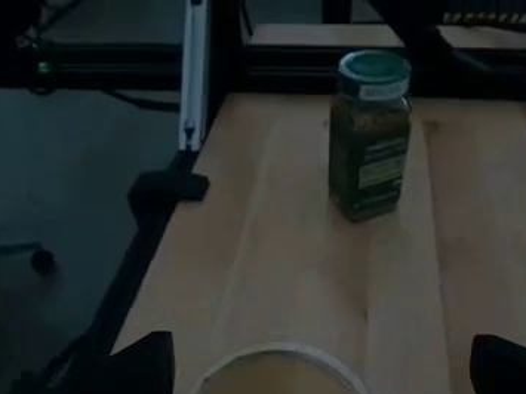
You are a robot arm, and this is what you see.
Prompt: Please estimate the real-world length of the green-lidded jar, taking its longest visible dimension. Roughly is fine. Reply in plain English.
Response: It's 0.11m long.

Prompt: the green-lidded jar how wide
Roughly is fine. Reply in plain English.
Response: Maybe 0.05m.

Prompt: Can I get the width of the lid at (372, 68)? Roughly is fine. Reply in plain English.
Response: The lid at (372, 68): about 0.04m.

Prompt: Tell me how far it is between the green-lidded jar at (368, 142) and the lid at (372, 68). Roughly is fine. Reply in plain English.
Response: Around 0.04m, point to point.

